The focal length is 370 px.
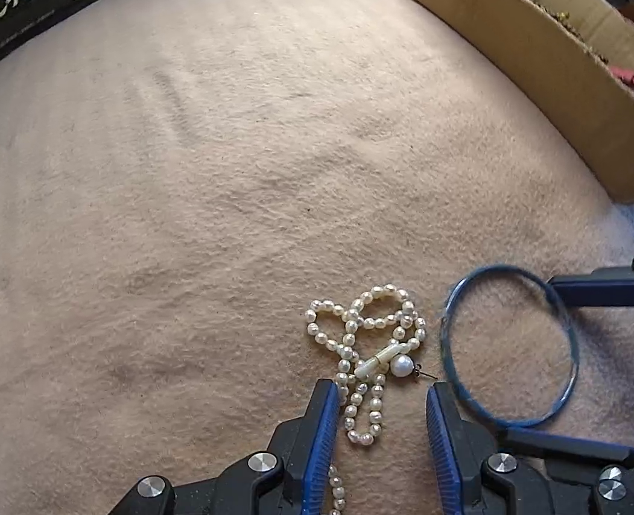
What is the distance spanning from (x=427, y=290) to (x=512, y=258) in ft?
0.152

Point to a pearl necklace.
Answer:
(364, 340)

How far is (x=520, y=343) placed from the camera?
133 millimetres

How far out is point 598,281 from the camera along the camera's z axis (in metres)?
0.124

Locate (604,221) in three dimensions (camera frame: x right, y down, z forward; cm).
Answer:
(16.1, -2.6, 16.5)

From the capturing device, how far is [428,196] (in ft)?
0.523

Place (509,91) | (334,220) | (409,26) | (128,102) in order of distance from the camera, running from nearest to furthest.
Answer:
(334,220), (128,102), (509,91), (409,26)

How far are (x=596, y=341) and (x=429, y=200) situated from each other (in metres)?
0.105

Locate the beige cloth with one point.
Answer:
(137,219)

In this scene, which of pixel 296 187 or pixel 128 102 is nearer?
pixel 296 187

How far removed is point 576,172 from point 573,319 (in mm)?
97

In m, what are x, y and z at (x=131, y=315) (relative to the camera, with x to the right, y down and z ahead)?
(-0.073, 0.020, 0.131)

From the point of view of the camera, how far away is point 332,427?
102 mm

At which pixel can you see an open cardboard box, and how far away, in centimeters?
(560,56), 15.8 centimeters

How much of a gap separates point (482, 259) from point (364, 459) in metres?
0.096

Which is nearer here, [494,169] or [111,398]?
[111,398]

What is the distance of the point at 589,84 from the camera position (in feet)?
0.492

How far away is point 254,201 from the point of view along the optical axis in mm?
154

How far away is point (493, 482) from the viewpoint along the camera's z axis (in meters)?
0.063

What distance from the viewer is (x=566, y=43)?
0.148 metres

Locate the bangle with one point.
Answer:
[508, 346]
